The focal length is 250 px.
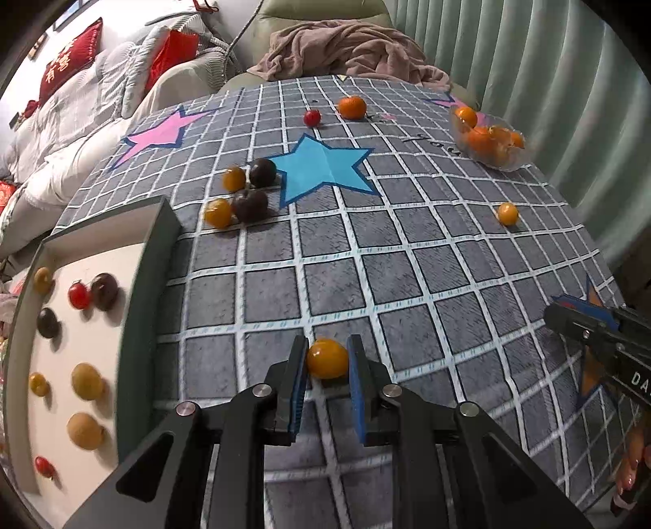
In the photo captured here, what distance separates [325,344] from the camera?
11.7 centimetres

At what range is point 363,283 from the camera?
0.522ft

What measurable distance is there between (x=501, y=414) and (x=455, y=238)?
0.136 metres

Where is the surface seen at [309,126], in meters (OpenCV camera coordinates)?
(-0.025, -0.196, 0.281)

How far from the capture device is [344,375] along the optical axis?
0.419 ft

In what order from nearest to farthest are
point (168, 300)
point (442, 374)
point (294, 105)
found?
1. point (442, 374)
2. point (168, 300)
3. point (294, 105)

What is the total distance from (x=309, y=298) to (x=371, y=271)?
1.77 inches

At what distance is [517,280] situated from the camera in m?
0.163

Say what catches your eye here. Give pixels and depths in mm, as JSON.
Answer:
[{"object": "small yellow-orange tomato", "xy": [327, 358], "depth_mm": 112}, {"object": "red tomato", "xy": [312, 118], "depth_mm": 271}, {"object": "dark tray", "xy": [149, 260], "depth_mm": 139}, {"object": "tangerine", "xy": [352, 107], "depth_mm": 280}]

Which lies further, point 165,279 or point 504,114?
point 504,114

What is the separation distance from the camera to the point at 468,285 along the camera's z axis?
15.9 cm

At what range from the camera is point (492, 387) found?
0.120 m

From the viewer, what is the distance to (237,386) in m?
0.122

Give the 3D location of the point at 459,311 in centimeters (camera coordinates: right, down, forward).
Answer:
(8.7, 2.2, 14.9)

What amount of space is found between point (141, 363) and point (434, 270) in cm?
20.2

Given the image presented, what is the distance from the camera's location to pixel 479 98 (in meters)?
0.674

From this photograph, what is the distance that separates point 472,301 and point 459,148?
23.1 centimetres

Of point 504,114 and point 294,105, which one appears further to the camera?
point 504,114
